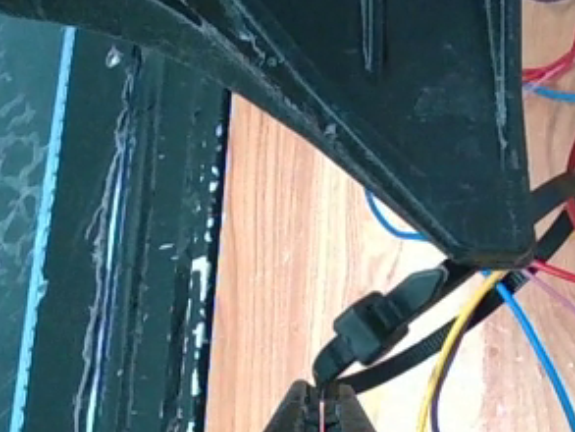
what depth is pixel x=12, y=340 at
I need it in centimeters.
41.7 centimeters
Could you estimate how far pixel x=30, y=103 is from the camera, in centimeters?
46.8 centimeters
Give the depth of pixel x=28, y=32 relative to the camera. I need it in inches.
19.4 inches
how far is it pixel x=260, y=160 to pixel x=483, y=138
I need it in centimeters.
22.7 centimeters
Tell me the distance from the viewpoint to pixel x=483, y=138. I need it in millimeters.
121 millimeters
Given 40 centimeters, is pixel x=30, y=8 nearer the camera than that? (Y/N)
Y
